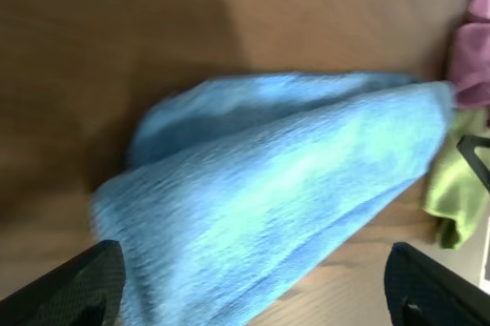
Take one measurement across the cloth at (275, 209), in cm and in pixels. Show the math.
Physical size ≈ 11.5 cm
Edges: (266, 76), (282, 292)
Apparent size = √((282 − 266)² + (292 − 76)²) = 217 px
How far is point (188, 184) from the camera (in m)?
0.125
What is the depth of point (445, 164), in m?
0.399
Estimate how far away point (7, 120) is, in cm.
10.1
